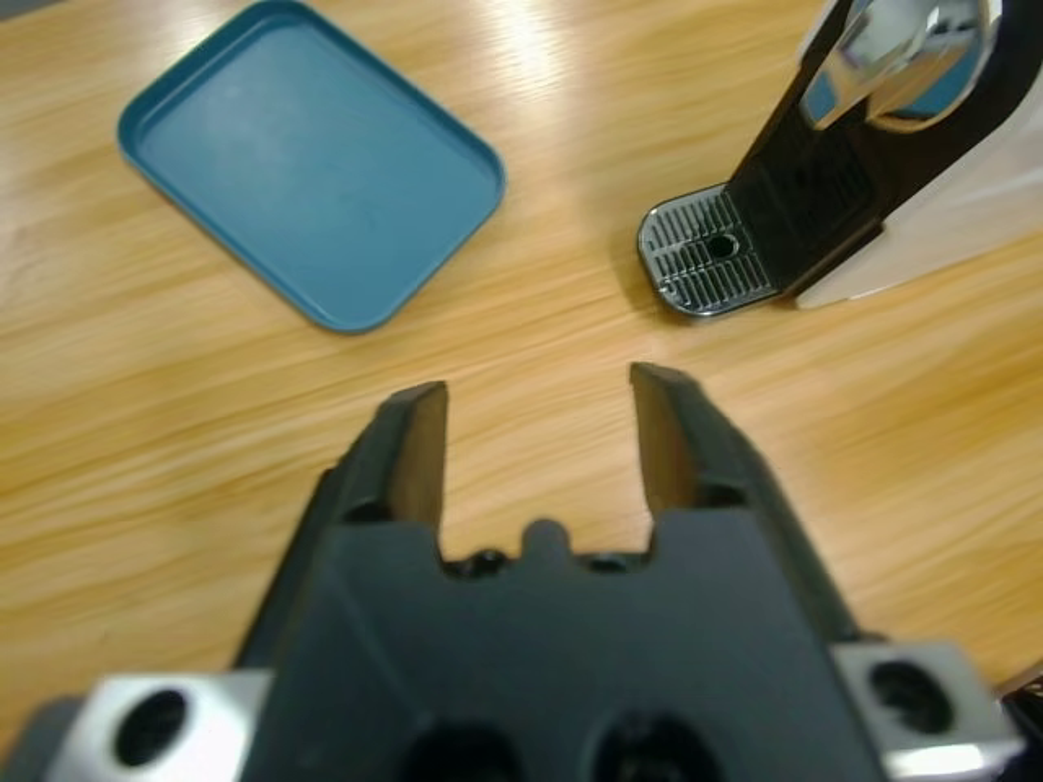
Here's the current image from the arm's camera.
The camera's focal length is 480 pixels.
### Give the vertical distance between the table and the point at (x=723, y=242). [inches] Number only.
0.9

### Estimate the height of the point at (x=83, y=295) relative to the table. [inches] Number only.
0.0

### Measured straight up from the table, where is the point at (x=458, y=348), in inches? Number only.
0.0

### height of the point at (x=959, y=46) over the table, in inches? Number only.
7.0

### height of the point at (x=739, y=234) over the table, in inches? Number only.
0.9

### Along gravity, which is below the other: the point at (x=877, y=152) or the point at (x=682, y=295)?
point at (x=682, y=295)

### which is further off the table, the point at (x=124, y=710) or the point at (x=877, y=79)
point at (x=124, y=710)

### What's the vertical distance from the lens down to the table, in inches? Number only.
11.9

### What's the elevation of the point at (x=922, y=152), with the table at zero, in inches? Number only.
5.6

